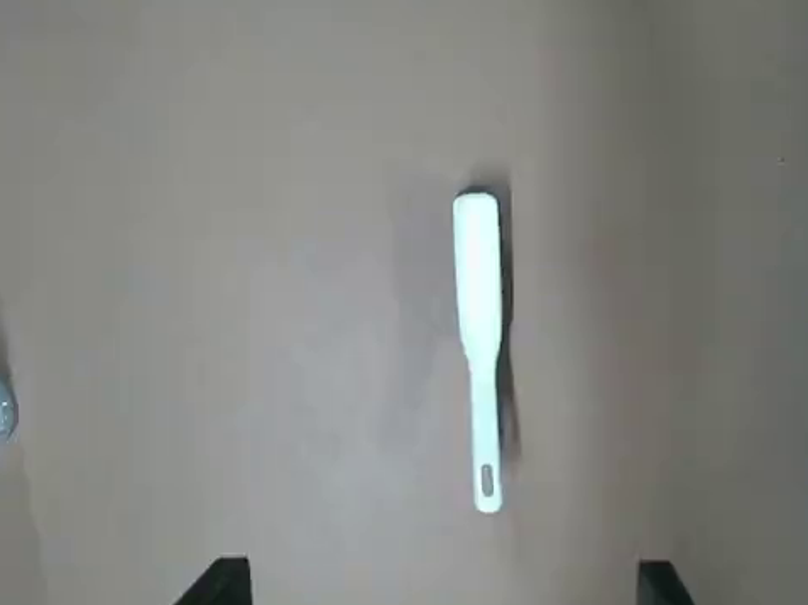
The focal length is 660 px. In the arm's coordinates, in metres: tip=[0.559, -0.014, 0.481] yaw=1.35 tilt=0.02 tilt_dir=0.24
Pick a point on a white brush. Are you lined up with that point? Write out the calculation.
White brush: at (480, 333)
Where the gripper would land: (477, 346)
Error right in the image ≈ 0.004 m
Error up in the image ≈ 0.011 m
Image right, in the arm's axes = (cos(yaw), sin(yaw)) = (cos(1.35), sin(1.35)) = (0.219, 0.976)
Image up, in the arm's axes = (-sin(yaw), cos(yaw)) = (-0.976, 0.219)
Move = error right · image right + error up · image up = 0.004 · (0.219, 0.976) + 0.011 · (-0.976, 0.219) = (-0.010, 0.006) m
Target = tip + move = (0.559, -0.014) + (-0.010, 0.006) = (0.549, -0.008) m
Distance to move = √((-0.010)² + 0.006²) = 0.012 m
Lined up (within 0.02 m)? 0.012 < 0.02, so yes
